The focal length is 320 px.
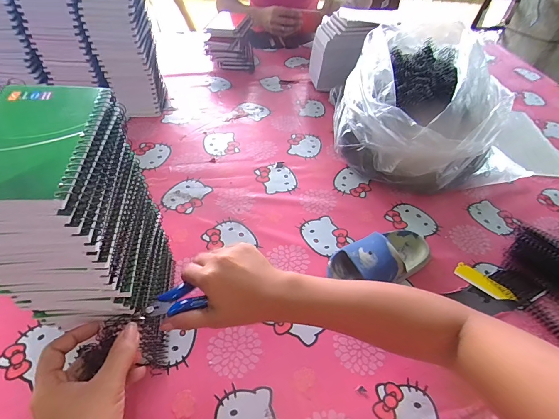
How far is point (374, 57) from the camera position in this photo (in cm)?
65.6

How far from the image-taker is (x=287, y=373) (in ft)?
1.291

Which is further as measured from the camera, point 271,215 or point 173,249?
point 271,215

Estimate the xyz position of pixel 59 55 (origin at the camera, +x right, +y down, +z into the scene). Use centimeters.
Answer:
(-42.3, -29.6, 61.7)

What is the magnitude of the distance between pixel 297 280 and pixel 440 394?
238 mm

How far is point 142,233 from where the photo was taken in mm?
341

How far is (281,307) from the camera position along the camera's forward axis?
1.062 ft

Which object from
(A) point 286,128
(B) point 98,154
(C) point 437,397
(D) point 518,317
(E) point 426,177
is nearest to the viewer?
(B) point 98,154

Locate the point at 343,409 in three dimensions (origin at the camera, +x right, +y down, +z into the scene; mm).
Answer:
(74, 232, 371)

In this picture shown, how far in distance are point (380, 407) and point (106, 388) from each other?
0.296 m

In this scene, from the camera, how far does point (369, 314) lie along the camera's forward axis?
12.70 inches

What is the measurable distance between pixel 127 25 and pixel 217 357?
23.40 inches

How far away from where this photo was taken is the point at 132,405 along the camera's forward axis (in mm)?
361

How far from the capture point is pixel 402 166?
56.8 cm

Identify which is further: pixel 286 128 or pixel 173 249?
pixel 286 128

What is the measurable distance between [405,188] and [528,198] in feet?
0.837

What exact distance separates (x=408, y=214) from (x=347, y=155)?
0.520 ft

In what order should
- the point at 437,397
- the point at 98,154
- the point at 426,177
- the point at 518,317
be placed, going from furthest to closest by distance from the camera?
the point at 426,177, the point at 518,317, the point at 437,397, the point at 98,154

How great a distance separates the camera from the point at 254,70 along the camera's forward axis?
921mm

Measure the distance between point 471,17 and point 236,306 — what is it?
2350 millimetres

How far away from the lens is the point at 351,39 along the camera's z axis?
71.4cm

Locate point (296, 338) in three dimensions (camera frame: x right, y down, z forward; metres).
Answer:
(0.023, 0.171, 0.423)

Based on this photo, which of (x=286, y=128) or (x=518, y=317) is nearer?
(x=518, y=317)
